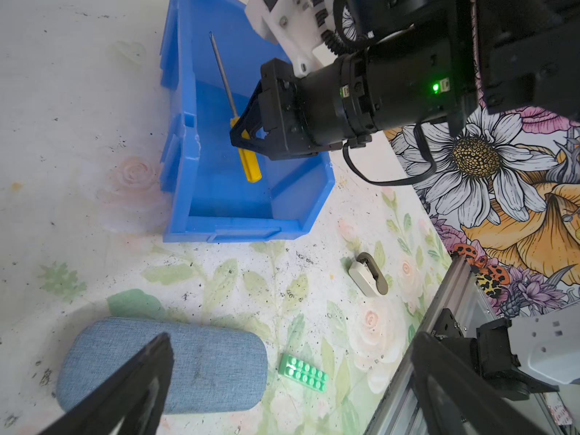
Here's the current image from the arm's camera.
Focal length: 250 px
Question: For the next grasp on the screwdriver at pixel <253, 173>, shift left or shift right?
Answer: The side of the gripper that the screwdriver at pixel <253, 173> is on is the left.

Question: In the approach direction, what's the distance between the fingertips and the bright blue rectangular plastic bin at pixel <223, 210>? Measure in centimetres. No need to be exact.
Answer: The axial distance from the jaws to the bright blue rectangular plastic bin at pixel <223, 210> is 21 centimetres.

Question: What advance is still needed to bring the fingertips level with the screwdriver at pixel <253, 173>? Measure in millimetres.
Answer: The approach depth from the fingertips to the screwdriver at pixel <253, 173> is about 202 millimetres.

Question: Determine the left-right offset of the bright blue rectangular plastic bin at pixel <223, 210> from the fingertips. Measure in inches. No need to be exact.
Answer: Lining my fingers up with the bright blue rectangular plastic bin at pixel <223, 210> takes a sideways move of 3 inches to the left.

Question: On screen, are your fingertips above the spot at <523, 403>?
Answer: Yes.

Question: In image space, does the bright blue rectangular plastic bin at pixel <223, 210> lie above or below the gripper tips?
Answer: In the photo, the bright blue rectangular plastic bin at pixel <223, 210> is above the gripper tips.

